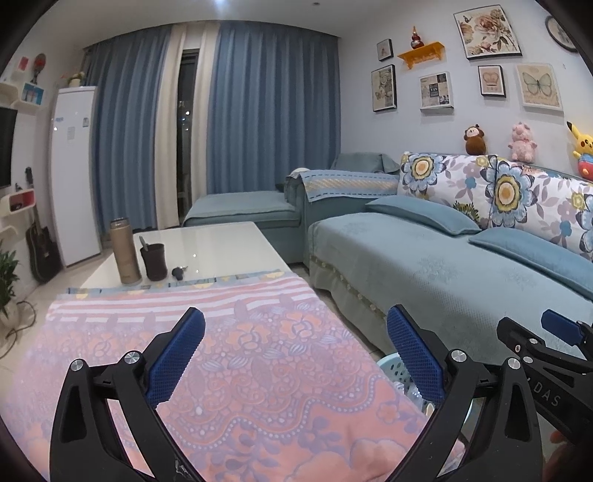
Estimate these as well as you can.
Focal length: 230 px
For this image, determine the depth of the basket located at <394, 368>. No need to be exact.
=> roughly 49 centimeters
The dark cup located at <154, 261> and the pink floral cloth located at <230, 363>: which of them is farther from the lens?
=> the dark cup
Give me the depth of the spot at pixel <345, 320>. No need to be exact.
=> roughly 102 centimeters
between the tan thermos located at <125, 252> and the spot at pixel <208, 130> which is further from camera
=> the spot at pixel <208, 130>
